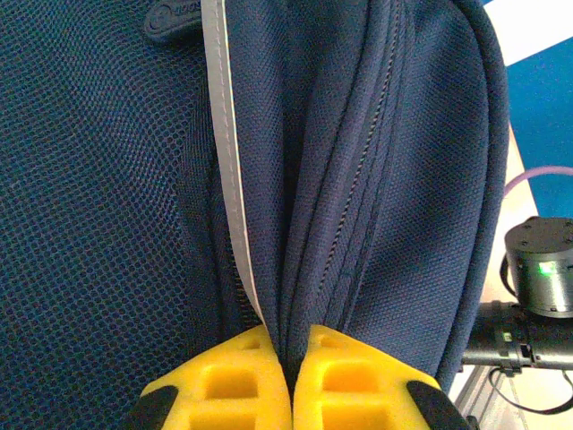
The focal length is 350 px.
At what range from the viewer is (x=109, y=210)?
0.113 m

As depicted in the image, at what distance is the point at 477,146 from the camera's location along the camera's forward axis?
4.05 inches

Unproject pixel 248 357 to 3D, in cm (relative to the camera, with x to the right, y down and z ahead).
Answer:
(-0.8, 3.0, 7.4)

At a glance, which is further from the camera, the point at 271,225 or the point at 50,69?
the point at 50,69

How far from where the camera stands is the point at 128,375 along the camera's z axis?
10.0 centimetres

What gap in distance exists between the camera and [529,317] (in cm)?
29.5

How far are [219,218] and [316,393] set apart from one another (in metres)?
0.060

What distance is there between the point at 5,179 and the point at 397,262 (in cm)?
12.5

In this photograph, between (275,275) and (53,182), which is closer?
(275,275)

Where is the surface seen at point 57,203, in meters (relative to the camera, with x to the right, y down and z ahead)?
(-0.073, -0.003, 0.112)

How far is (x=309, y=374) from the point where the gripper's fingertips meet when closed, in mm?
27

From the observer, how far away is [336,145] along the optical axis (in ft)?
0.268

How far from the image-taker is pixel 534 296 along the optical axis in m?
0.275

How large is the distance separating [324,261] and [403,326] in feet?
0.121

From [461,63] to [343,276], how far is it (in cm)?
7.5

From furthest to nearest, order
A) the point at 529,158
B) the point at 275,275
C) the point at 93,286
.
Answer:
the point at 529,158 → the point at 93,286 → the point at 275,275

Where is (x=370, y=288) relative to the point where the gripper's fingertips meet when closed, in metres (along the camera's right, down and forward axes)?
(0.022, -0.013, 0.008)

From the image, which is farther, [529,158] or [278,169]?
[529,158]

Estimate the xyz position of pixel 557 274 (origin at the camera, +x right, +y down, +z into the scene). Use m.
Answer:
(0.200, 0.046, 0.258)

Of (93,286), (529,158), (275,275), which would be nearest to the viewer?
(275,275)

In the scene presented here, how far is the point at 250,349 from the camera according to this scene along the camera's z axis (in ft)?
0.254

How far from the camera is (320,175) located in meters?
0.081

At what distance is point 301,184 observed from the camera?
0.082 meters

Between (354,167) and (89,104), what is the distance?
0.094 metres

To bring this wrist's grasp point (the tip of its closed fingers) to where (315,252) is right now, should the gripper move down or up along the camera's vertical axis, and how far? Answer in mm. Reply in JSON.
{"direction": "up", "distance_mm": 26}

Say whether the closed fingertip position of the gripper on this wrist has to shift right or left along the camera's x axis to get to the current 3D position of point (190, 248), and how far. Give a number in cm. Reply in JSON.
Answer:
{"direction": "left", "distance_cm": 3.2}
